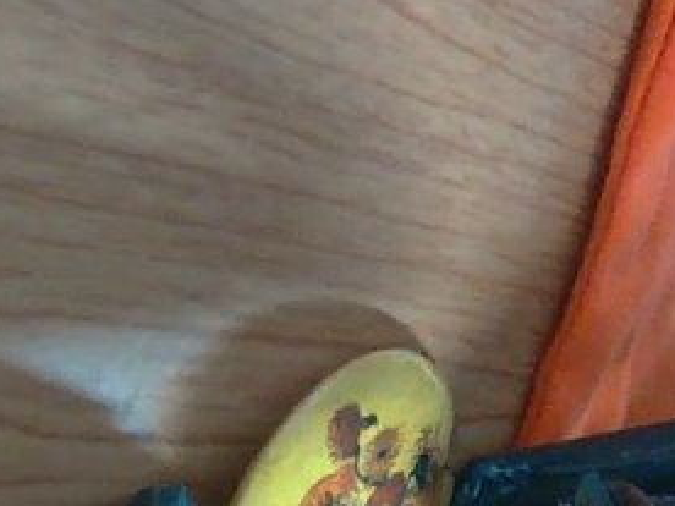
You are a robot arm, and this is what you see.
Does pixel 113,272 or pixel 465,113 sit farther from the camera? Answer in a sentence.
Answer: Pixel 465,113 is more distant.
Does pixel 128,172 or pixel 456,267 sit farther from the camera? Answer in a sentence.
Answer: Pixel 456,267 is more distant.
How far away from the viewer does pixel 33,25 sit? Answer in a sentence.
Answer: That's 7.5 centimetres.
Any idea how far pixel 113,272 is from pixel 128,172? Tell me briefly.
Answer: About 0.9 centimetres, straight-line.
